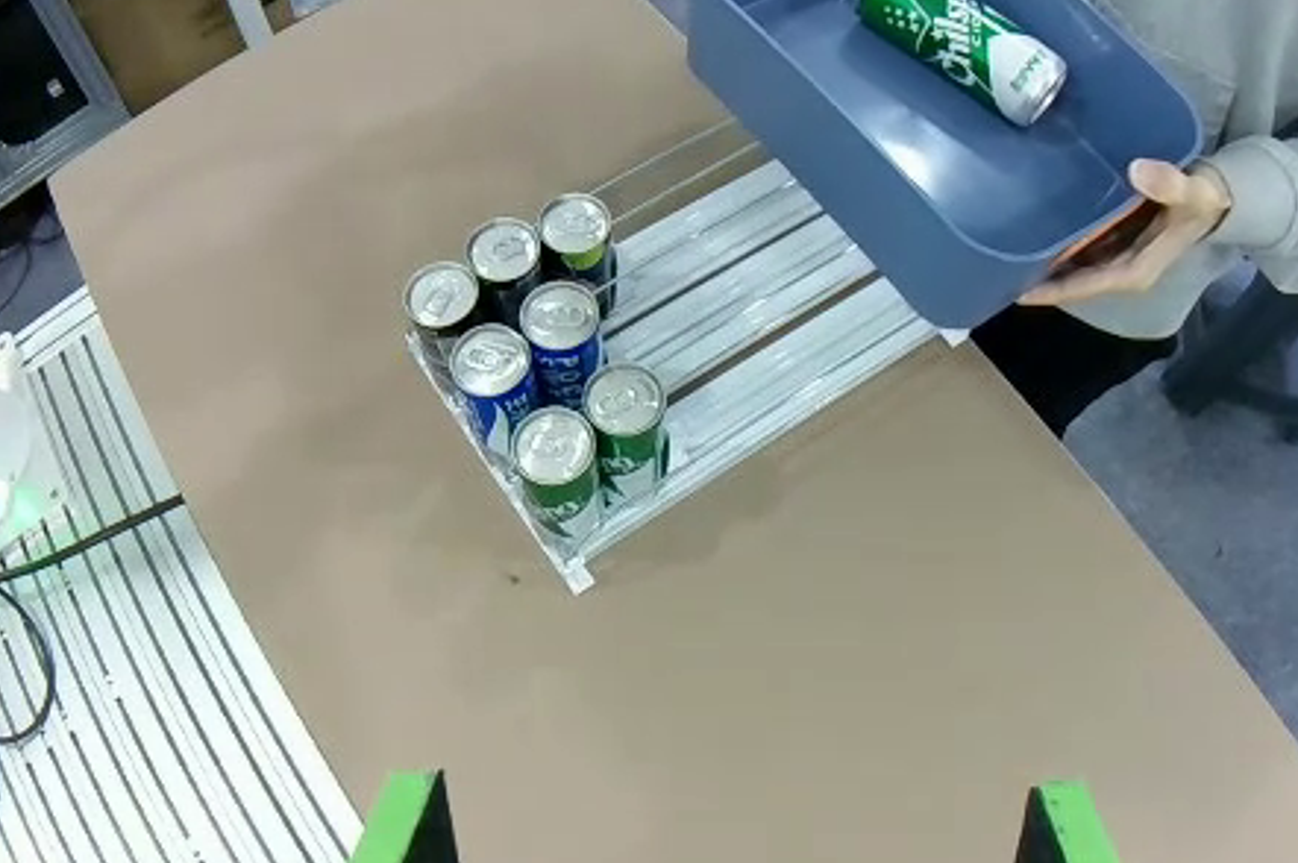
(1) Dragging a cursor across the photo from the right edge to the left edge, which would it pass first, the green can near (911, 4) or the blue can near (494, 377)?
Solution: the green can
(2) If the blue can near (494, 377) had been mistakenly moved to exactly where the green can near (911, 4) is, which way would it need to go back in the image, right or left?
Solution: left
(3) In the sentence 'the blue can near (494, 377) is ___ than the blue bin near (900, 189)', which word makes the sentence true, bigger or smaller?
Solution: smaller
